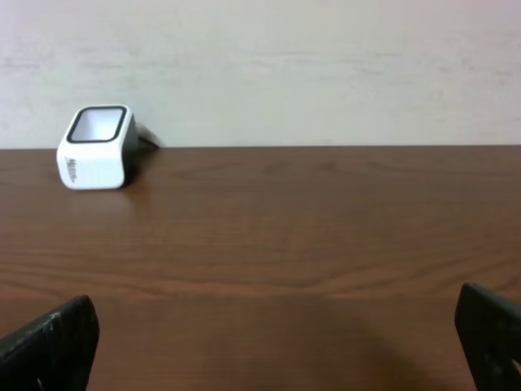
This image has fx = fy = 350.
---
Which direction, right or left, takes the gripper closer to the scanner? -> left
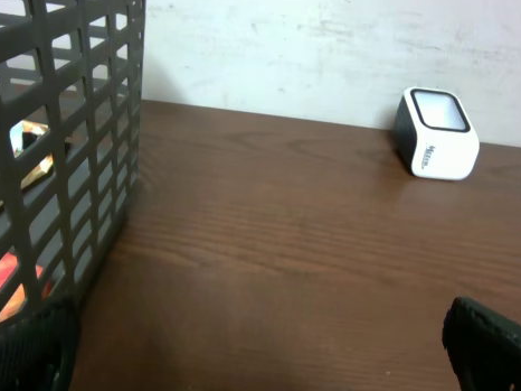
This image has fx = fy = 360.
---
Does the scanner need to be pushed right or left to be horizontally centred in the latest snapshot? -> left
